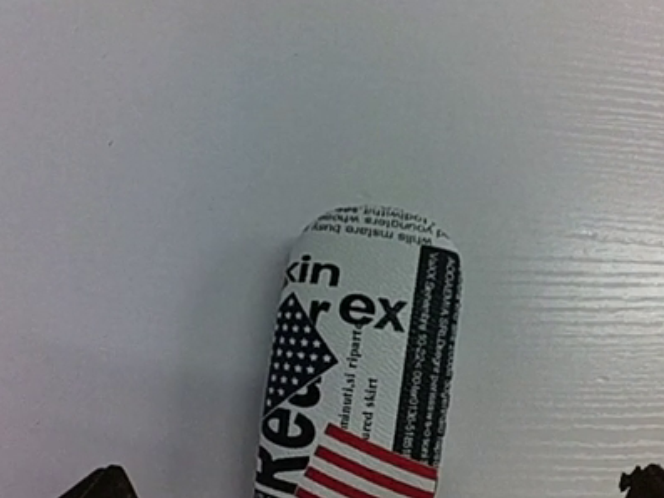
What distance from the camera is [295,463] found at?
0.576 ft

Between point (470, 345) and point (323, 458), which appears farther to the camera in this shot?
point (470, 345)

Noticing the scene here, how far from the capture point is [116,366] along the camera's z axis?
0.776ft

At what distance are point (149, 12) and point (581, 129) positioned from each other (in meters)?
0.217

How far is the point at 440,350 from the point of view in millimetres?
181

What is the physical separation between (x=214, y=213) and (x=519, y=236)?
0.126m

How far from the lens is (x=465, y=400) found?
8.12 inches

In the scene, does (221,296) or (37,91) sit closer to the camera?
(221,296)

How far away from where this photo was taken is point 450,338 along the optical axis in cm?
18.4

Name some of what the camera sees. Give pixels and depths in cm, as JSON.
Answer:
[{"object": "patterned case", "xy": [357, 445], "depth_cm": 17.4}]

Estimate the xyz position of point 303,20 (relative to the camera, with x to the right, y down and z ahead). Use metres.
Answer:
(-0.014, -0.105, 0.249)

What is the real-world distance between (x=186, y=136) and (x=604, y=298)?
191 millimetres

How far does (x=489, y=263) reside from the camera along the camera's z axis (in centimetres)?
21.4

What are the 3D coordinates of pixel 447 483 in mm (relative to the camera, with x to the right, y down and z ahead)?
(43, 90, 202)

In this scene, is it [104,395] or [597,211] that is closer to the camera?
[597,211]

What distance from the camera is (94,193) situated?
25.4 cm

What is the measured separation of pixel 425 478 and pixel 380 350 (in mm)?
45

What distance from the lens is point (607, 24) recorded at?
0.221 meters
